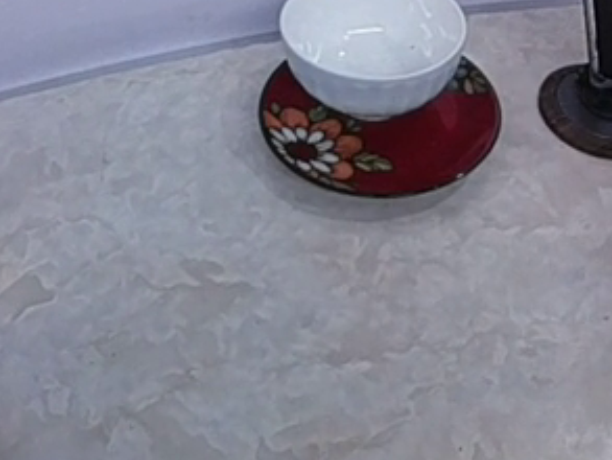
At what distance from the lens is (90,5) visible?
0.534 metres

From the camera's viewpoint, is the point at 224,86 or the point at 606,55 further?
the point at 224,86

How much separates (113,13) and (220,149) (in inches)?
6.12

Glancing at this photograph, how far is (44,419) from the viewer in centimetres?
37.8

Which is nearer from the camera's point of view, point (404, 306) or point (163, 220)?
point (404, 306)

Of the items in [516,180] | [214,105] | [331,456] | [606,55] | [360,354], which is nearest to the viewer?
[331,456]

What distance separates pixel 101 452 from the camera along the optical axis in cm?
36.6

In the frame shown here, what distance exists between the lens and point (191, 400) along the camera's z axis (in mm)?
382

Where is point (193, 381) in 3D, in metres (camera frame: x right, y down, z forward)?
(-0.061, 0.081, 0.389)

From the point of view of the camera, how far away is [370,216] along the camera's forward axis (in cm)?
45.2

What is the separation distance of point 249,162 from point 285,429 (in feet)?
0.617

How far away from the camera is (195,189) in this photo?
473 millimetres

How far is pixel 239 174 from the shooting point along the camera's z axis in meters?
0.477

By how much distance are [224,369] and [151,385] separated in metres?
0.041

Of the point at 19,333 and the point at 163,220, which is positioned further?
the point at 163,220

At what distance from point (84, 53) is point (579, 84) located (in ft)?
1.247

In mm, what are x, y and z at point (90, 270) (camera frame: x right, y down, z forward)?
(-131, 24, 437)

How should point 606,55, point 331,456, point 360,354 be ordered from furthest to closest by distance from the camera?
point 606,55
point 360,354
point 331,456

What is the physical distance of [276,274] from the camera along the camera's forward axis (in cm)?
42.8

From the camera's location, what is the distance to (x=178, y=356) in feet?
1.309

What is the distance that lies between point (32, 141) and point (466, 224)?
311 mm

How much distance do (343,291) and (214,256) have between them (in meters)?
0.081

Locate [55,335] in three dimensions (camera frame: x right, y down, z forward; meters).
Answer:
(-0.146, 0.060, 0.410)
